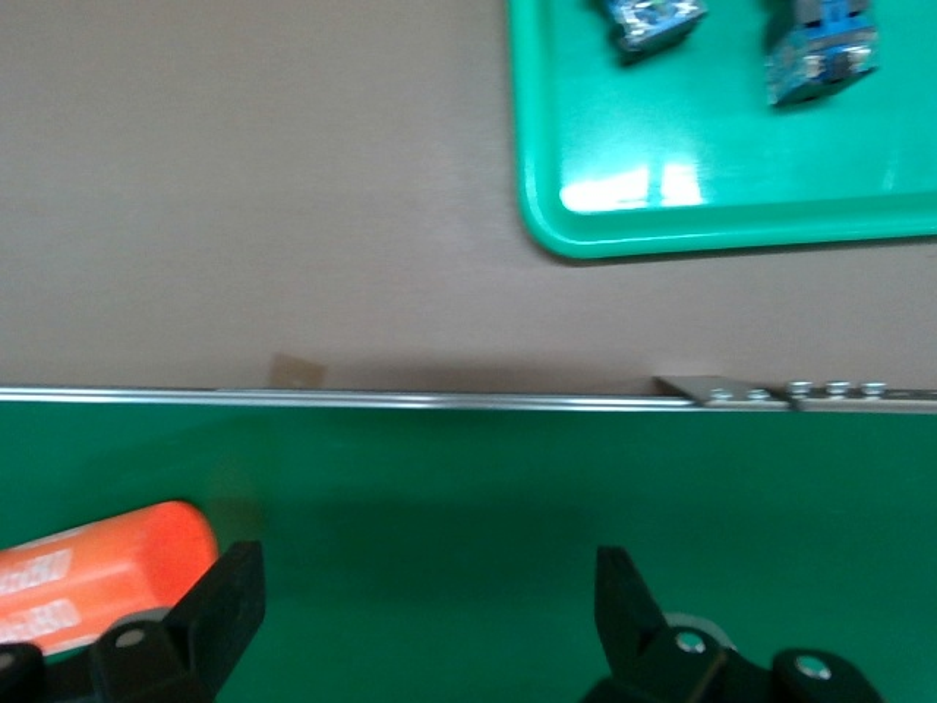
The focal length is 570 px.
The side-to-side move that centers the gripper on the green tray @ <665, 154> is eleven centimetres right.
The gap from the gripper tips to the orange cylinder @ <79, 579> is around fourteen centimetres.
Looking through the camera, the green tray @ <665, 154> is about twenty-eight centimetres away.
